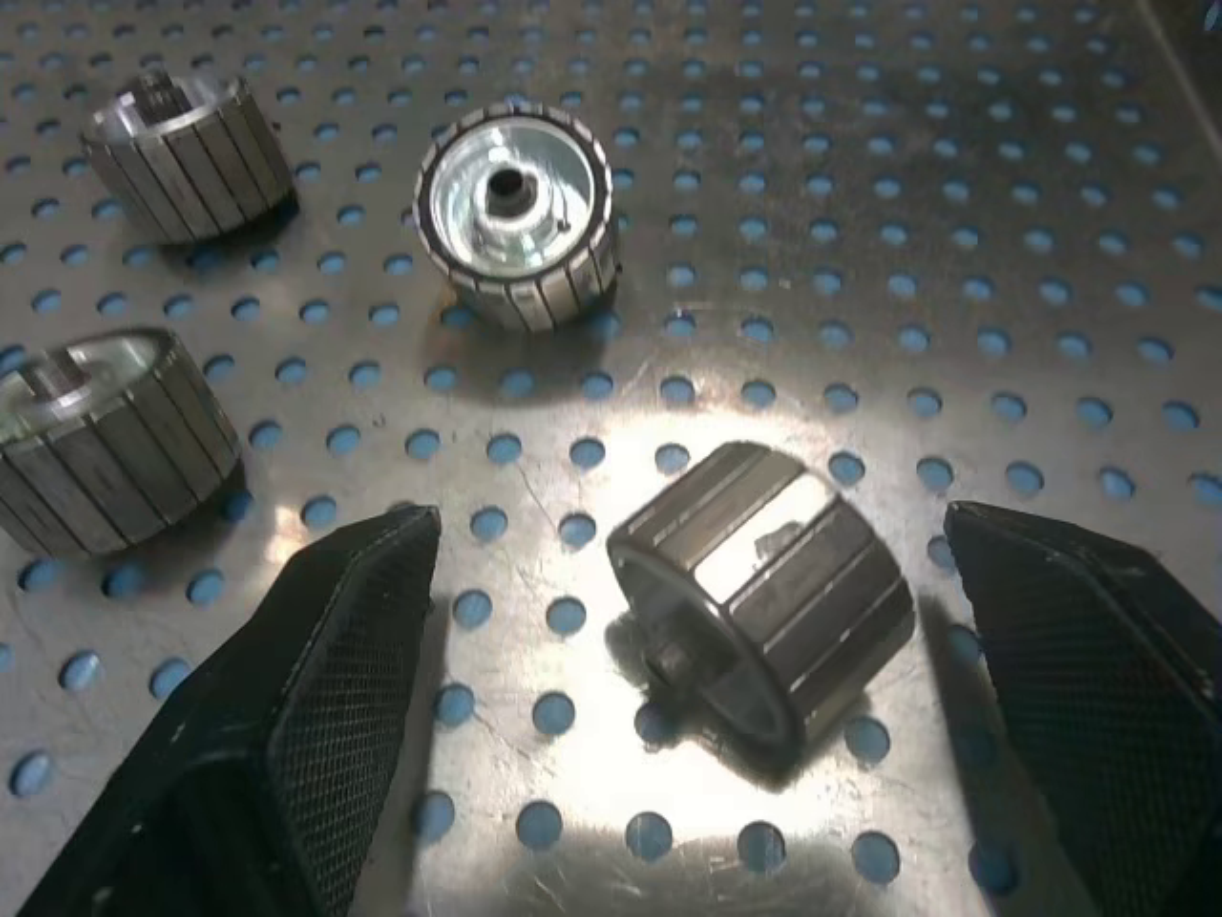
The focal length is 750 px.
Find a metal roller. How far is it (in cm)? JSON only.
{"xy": [117, 434], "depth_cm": 10.8}
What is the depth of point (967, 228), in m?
0.156
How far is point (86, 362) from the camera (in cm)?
11.5
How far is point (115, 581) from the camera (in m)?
0.119
